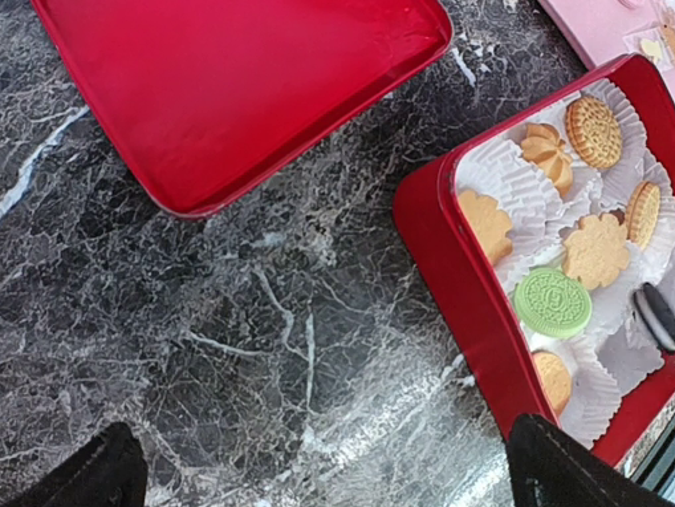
If the red box seen at <456, 270> were pushed directly away from the centre of the photo, which way would it move in the image, left or right?
=> Right.
If you stood beside the camera facing the same way as the lens, which side is the red lid on, right or left?
=> Left.
